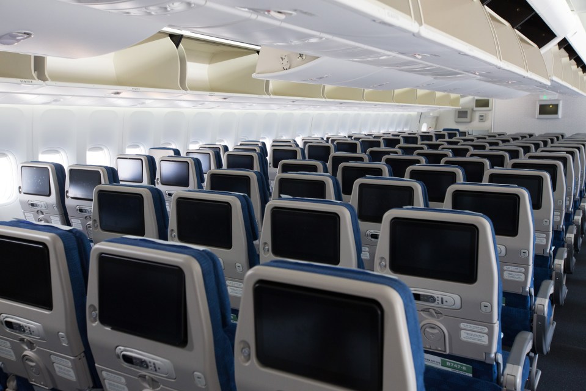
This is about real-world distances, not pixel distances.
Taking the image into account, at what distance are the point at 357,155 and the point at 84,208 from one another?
12.7 ft

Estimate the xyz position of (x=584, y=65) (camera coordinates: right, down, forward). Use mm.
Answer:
(10309, -4593, 17359)

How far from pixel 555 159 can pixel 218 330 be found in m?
5.90

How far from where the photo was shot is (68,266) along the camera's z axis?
2176 mm

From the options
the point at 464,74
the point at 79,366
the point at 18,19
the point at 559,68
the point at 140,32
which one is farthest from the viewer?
the point at 559,68

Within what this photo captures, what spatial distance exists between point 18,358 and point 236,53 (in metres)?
9.29

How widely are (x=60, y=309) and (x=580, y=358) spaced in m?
4.07

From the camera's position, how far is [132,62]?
841 cm

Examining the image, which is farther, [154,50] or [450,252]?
[154,50]

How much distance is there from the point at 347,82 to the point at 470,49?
4235 mm

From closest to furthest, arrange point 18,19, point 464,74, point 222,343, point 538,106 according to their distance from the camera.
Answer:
point 222,343, point 18,19, point 464,74, point 538,106

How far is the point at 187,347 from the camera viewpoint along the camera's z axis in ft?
5.97

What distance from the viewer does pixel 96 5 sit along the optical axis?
2689 millimetres

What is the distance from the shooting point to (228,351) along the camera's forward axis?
1.92 m

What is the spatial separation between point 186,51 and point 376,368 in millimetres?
9794

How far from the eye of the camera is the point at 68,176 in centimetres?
575

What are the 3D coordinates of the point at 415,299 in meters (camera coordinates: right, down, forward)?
(0.69, 0.58, 2.75)

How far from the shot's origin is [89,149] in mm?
9617

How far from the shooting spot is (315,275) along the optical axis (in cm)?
149

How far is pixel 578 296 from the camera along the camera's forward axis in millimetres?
5566

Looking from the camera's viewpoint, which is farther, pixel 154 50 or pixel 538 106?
pixel 538 106

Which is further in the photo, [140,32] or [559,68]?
[559,68]

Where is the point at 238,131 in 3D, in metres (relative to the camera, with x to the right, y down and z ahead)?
(-1.58, -1.87, 14.22)
